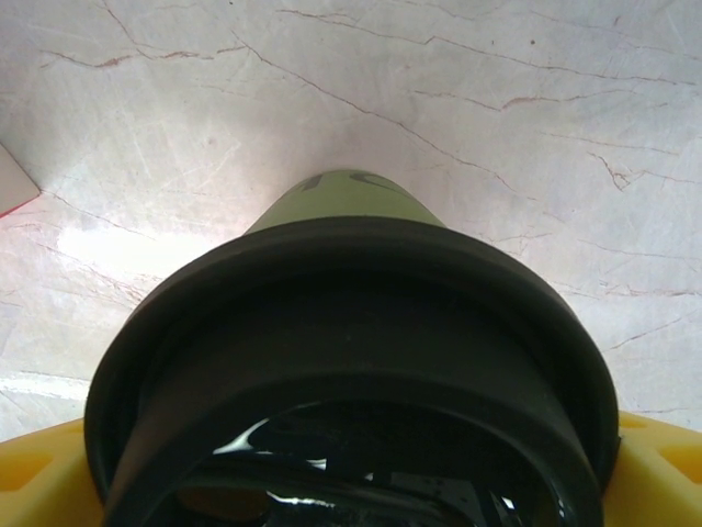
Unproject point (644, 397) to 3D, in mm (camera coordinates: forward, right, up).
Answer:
(210, 147, -65)

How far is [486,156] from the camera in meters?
0.158

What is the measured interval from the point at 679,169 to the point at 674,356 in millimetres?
91

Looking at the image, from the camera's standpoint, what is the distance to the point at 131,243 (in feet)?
0.567

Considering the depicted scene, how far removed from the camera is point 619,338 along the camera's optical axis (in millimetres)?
194

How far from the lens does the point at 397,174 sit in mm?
161

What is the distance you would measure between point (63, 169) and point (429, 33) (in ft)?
0.460

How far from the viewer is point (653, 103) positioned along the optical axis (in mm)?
150

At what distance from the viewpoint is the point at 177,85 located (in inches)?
5.78

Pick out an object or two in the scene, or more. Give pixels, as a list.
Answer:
- takeout coffee [346, 204]

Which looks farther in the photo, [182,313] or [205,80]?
[205,80]

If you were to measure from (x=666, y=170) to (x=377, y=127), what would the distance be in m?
0.110

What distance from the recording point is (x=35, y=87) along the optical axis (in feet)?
0.483

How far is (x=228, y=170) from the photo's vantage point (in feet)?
0.525

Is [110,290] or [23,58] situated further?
[110,290]

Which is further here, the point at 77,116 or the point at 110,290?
the point at 110,290

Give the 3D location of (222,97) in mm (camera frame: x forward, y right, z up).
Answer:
(149, -43, 58)

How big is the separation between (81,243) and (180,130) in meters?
0.065
